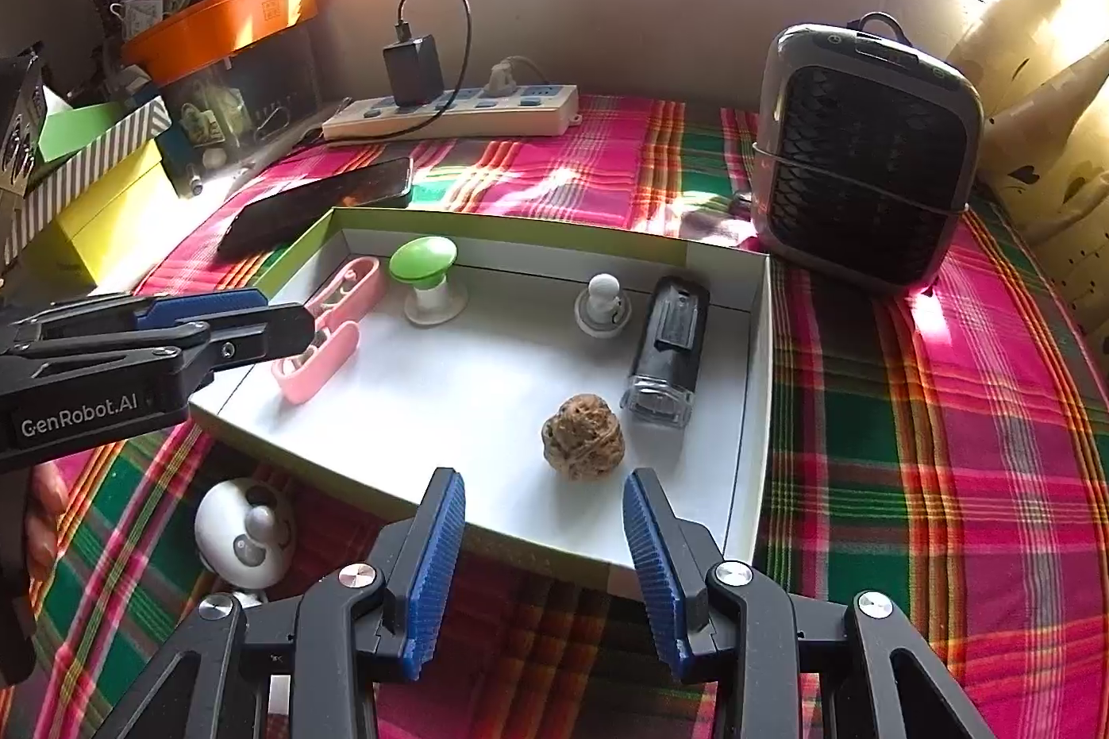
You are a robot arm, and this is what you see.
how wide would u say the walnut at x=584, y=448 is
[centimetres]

About 2.7 centimetres.

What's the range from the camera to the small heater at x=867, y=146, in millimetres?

About 173 millimetres.

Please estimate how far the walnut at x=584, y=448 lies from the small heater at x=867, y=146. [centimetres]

About 18.8 centimetres.

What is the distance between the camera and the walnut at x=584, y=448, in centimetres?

About 15.6 centimetres.

